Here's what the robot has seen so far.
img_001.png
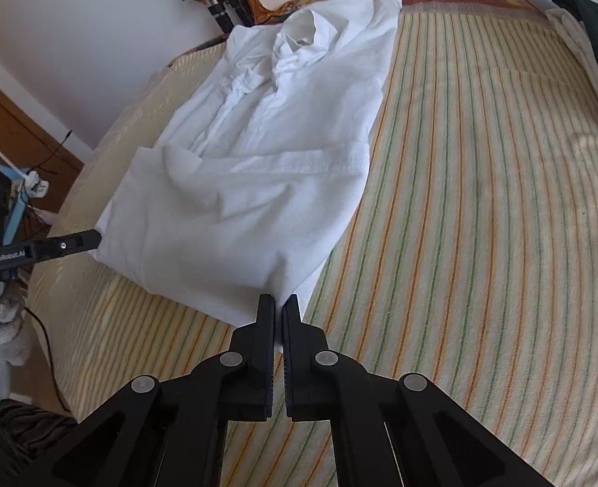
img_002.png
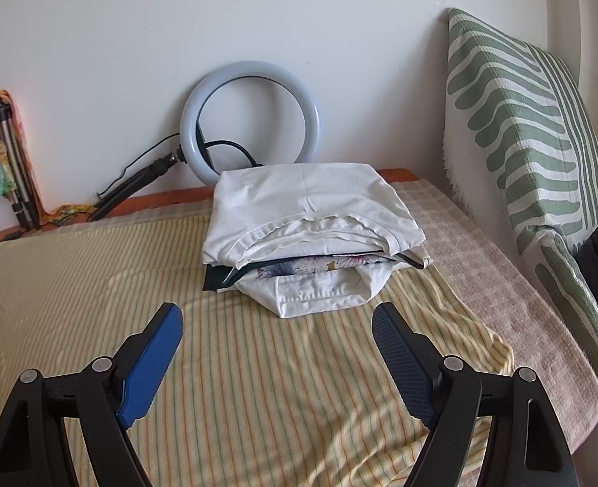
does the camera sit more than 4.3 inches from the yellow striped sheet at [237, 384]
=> Yes
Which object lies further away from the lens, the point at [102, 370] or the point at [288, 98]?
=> I think the point at [288, 98].
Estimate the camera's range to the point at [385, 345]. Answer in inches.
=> Estimated at 3.9 inches.
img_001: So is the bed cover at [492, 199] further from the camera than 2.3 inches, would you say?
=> Yes
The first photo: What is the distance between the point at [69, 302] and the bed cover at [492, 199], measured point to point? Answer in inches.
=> Approximately 15.3 inches.
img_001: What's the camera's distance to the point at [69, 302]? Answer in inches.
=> Estimated at 9.4 inches.
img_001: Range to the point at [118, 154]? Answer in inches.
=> Maybe 14.0 inches.
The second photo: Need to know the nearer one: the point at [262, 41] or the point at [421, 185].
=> The point at [262, 41], I think.
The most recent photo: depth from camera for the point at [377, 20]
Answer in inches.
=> About 16.2 inches.
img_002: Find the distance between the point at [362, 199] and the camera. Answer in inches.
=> It's 14.4 inches away.
